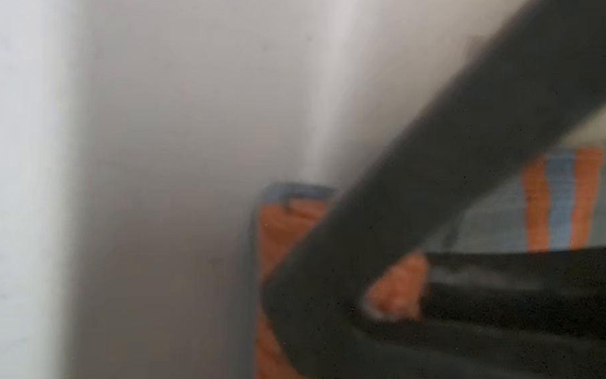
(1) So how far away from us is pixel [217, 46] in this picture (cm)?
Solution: 7.6cm.
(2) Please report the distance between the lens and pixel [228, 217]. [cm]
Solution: Pixel [228, 217] sits about 8.3cm away.
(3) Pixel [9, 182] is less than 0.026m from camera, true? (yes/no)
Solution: No
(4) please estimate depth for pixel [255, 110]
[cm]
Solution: About 8.2cm.
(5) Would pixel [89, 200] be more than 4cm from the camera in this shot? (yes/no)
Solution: Yes
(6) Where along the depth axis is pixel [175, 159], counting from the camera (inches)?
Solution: Estimated at 3.0in.
